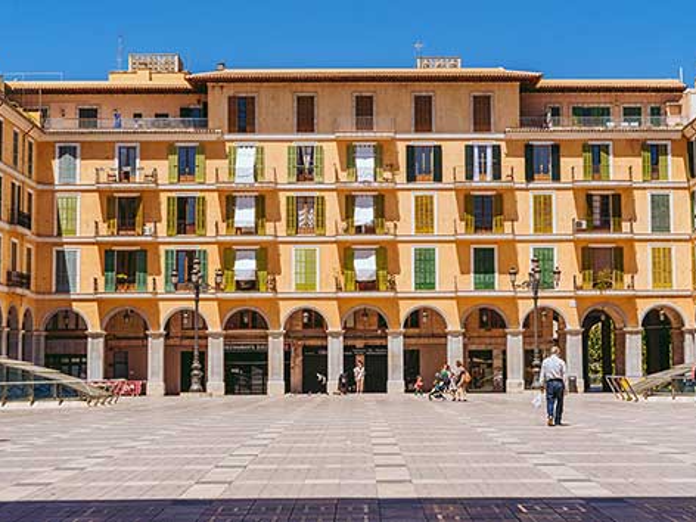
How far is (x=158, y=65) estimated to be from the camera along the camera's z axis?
72.3 meters

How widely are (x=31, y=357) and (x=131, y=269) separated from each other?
650cm

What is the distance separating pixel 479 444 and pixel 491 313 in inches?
1869

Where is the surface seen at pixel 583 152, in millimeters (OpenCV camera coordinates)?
(11884, -5478, 64178)

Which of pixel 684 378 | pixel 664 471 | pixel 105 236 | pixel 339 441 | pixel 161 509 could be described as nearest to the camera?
pixel 161 509

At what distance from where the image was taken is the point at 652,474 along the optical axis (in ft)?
49.8

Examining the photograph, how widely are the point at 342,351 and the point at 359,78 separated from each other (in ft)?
45.4

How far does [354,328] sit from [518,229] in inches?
415

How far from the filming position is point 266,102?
64.5 meters

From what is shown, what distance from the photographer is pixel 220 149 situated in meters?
64.6

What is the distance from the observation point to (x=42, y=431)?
86.7 feet

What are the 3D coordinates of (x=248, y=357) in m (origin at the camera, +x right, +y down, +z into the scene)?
(-5.21, 5.06, 67.00)

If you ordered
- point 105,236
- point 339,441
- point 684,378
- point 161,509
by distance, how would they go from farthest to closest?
1. point 105,236
2. point 684,378
3. point 339,441
4. point 161,509

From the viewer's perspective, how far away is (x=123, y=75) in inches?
2784

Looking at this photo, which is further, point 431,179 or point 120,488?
point 431,179

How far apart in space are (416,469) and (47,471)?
15.2ft

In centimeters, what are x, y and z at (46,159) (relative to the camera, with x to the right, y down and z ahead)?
(-1520, -510, 6485)

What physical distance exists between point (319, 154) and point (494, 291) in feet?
36.7

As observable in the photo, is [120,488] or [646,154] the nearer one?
[120,488]

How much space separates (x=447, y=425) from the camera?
2804 centimetres

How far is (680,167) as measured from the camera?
2531 inches

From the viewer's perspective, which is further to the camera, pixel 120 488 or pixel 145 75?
pixel 145 75

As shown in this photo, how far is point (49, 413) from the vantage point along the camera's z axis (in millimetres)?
37995
